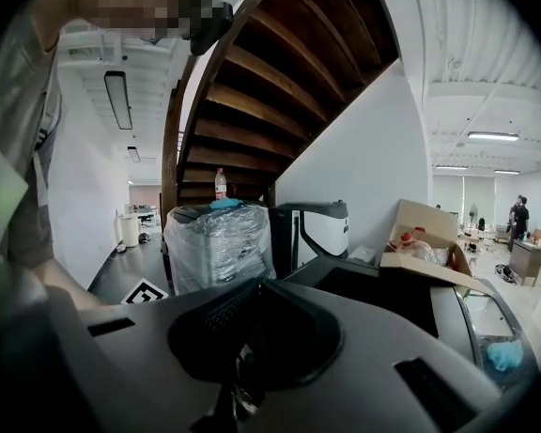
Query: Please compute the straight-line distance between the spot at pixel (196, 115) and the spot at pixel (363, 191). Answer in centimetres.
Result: 152.6 cm
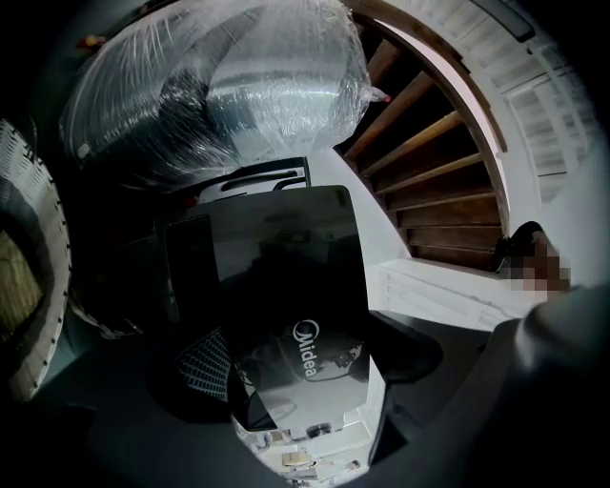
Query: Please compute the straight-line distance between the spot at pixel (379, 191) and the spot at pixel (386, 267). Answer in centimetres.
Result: 131.8 cm
